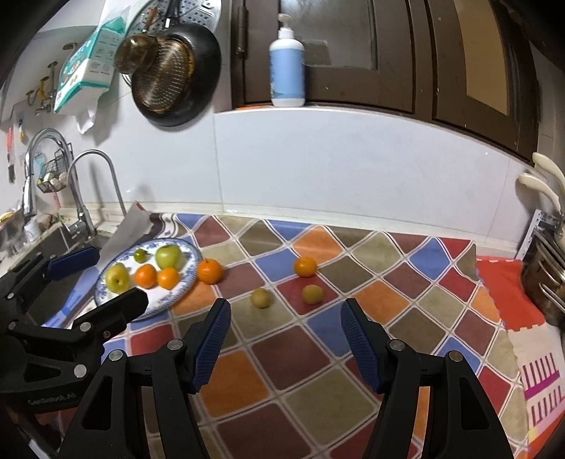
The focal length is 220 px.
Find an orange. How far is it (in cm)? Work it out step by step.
Position in the image: (210, 271)
Endpoints: (206, 283), (214, 259)
Span in the image = √((214 - 206)² + (283 - 259)²) = 25 px
True span ≈ 3.8 cm
Depth = focal length · true span / span in the image = 220 · 3.8 / 25 = 33.4 cm
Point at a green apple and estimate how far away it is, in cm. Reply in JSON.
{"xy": [116, 278], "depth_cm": 27.2}
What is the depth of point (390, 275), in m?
0.336
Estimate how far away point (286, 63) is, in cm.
26.9
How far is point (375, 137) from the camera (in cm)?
30.5
